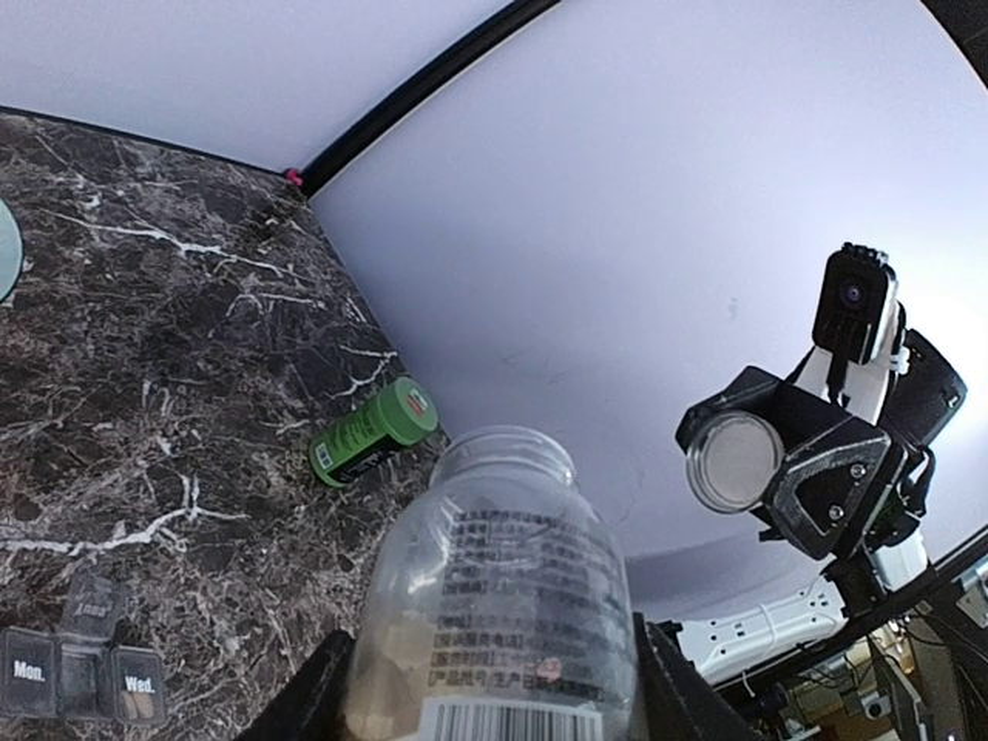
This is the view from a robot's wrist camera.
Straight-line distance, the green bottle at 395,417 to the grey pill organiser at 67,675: two hundred eighty-four millimetres.
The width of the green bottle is forty-five millimetres.
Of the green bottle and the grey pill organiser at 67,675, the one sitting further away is the green bottle.
